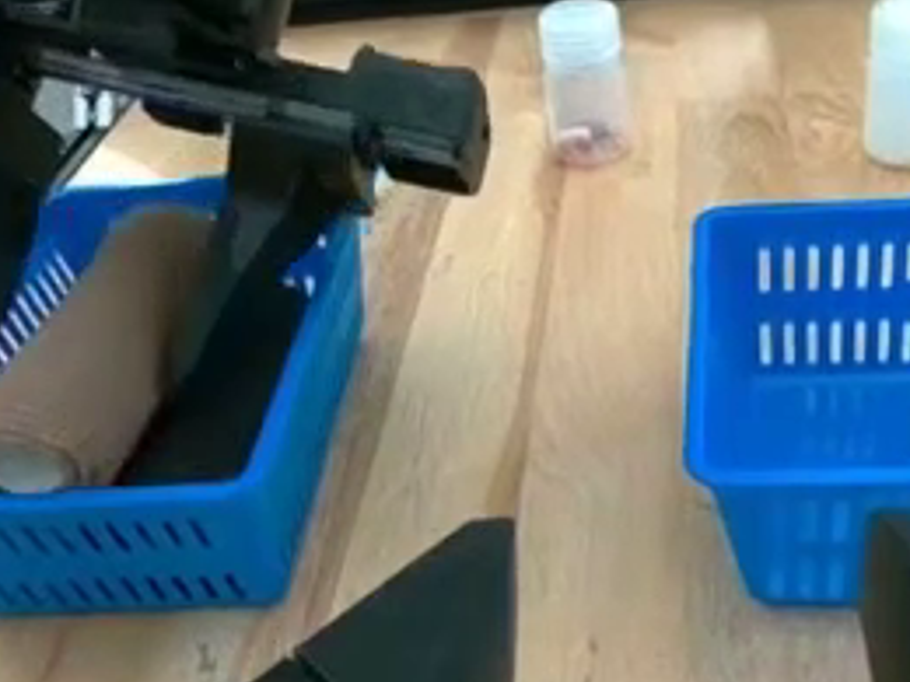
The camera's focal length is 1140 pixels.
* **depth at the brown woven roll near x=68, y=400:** 271 millimetres.
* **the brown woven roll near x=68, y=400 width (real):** 34 millimetres.
